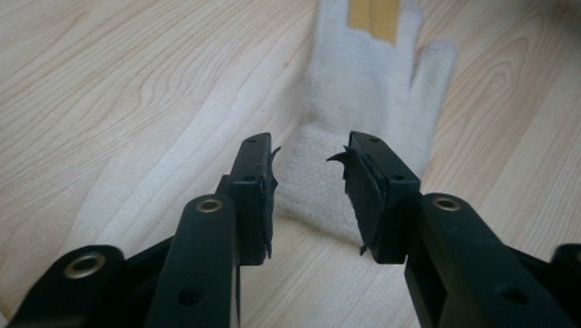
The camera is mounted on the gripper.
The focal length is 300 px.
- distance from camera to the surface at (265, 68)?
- It's 20.0 centimeters away.
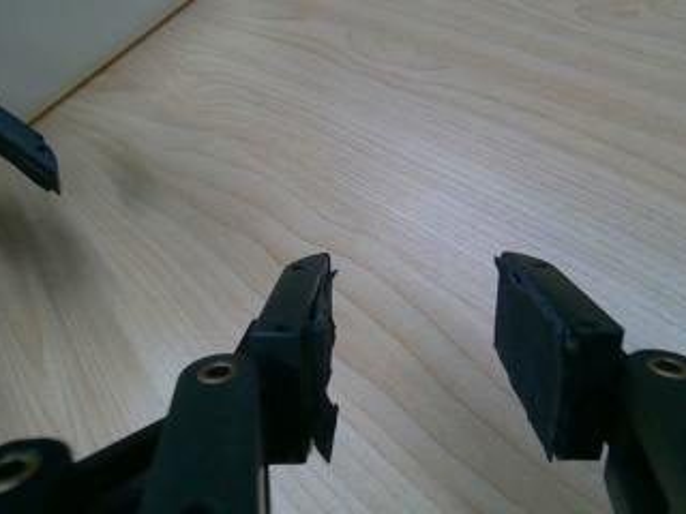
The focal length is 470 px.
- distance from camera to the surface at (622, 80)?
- It's 18.8 centimeters away.
